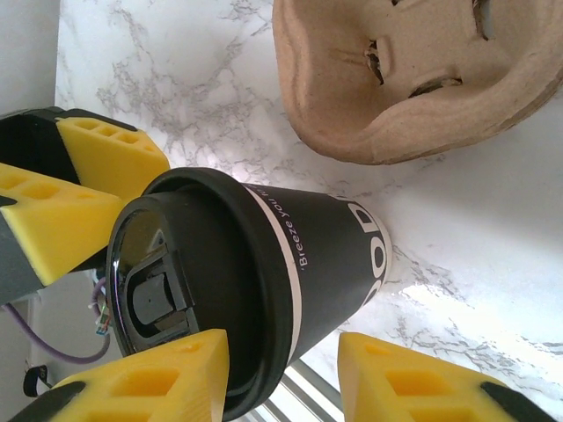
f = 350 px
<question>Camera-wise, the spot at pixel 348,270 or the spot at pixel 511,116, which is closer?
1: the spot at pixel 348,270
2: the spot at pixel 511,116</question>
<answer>2</answer>
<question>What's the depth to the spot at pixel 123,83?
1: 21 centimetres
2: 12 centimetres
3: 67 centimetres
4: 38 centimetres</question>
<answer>4</answer>
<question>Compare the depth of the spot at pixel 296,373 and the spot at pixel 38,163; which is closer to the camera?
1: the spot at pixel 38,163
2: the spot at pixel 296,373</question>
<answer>1</answer>
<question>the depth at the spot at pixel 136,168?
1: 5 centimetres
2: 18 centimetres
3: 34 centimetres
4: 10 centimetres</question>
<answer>2</answer>
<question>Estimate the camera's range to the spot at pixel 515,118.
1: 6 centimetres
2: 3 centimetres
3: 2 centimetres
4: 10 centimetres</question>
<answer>4</answer>
